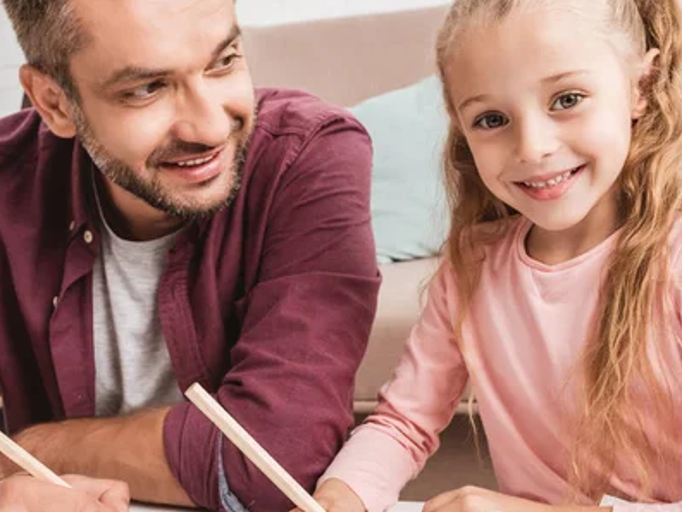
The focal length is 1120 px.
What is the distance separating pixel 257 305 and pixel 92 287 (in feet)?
0.73

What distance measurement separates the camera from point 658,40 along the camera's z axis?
1021mm

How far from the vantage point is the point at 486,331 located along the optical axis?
3.40 ft

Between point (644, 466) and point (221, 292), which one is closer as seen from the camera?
point (644, 466)

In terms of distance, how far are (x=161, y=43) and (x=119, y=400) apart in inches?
16.6

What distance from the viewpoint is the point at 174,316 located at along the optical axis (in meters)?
1.23

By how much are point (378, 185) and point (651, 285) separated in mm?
1472

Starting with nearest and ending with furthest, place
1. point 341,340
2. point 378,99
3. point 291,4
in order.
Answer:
1. point 341,340
2. point 378,99
3. point 291,4

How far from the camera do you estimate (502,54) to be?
0.92 m

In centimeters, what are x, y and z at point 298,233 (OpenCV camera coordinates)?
(-5, -2, 120)

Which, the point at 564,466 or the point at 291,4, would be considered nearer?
the point at 564,466

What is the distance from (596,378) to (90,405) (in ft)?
1.99

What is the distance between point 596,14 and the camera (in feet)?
3.13

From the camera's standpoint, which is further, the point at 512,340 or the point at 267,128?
the point at 267,128

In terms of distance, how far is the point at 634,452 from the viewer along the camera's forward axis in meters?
0.94

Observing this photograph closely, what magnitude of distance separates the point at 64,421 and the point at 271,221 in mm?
305

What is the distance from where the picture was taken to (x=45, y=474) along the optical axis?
2.93 feet

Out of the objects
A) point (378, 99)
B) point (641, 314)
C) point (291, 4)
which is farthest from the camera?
point (291, 4)

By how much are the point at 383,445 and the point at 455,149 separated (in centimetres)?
30

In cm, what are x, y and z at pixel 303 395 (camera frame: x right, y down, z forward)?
(-4, 14, 109)

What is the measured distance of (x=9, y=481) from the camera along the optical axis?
91cm

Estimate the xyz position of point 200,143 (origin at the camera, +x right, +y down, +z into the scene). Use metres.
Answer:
(-0.15, -0.12, 1.17)

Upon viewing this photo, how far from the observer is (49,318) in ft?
4.19
